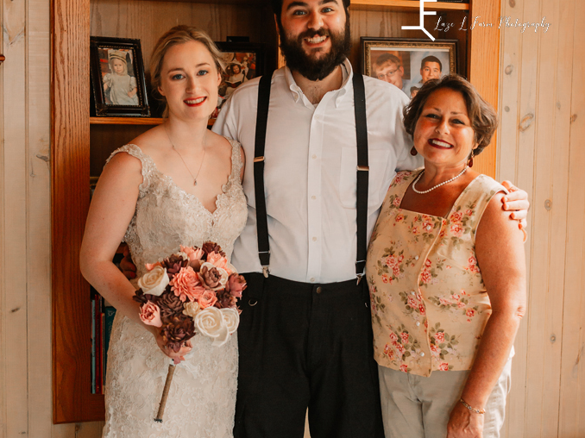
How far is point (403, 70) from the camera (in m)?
2.777
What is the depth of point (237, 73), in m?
2.629
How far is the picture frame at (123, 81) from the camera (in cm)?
249.8
